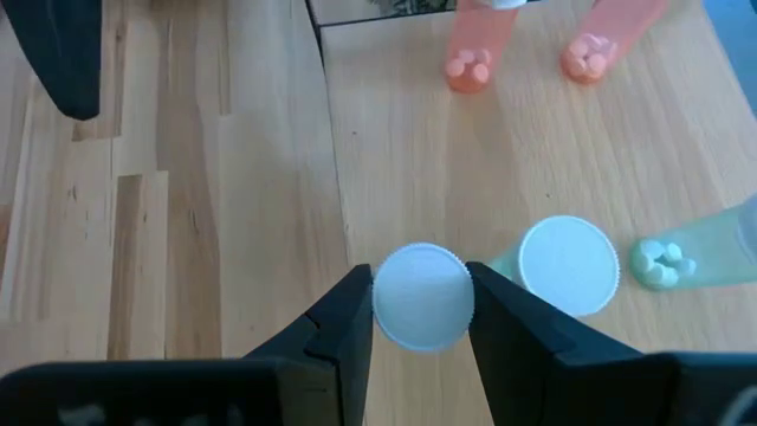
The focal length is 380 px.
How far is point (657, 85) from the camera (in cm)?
18.7
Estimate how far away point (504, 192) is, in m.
0.17
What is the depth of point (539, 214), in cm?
17.1
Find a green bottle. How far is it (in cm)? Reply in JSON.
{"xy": [570, 266], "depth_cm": 9.9}
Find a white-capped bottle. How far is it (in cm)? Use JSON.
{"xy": [422, 295], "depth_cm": 9.6}
